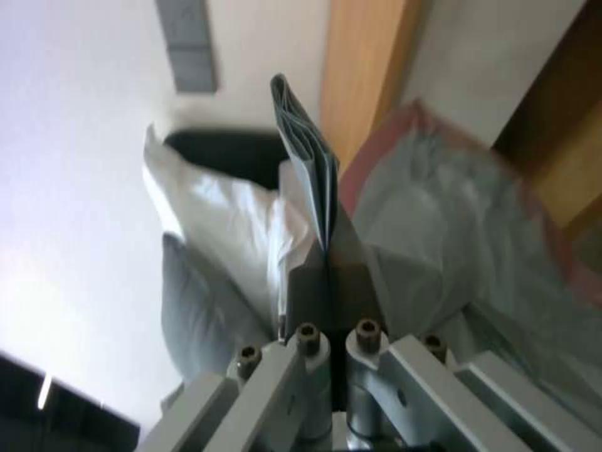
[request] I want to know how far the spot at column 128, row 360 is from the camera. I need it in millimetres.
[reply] About 1916 millimetres.
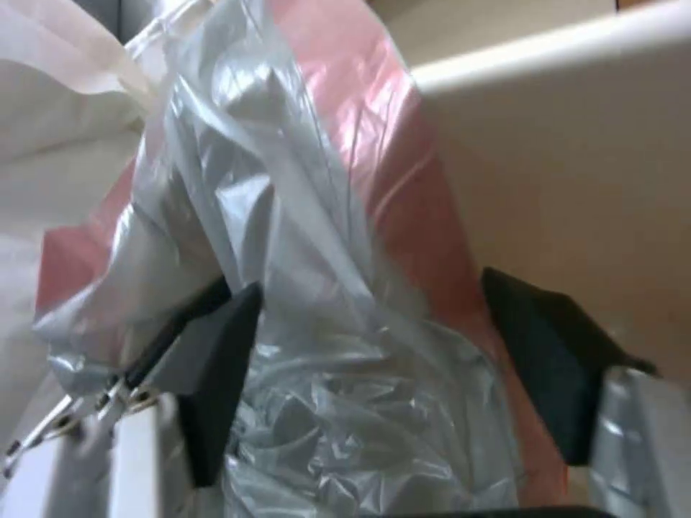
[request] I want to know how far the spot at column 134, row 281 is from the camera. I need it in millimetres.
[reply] About 158 millimetres.
